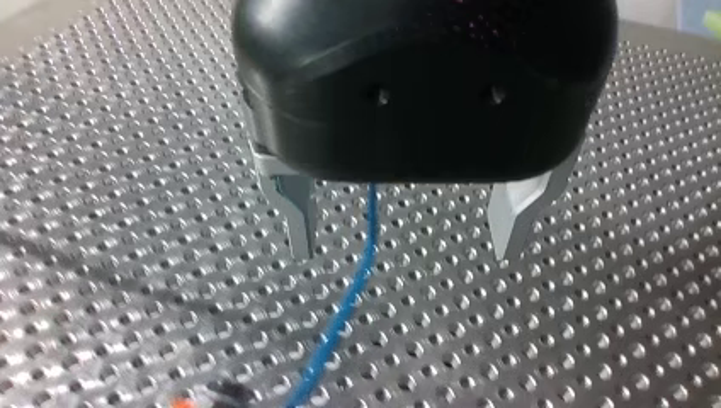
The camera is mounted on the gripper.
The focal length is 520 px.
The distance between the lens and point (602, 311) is 0.31 m.
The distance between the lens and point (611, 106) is 0.48 m.
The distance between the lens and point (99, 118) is 0.39 m.
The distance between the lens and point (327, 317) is 0.29 m.
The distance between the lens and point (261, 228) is 0.33 m.
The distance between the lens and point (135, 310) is 0.28 m.
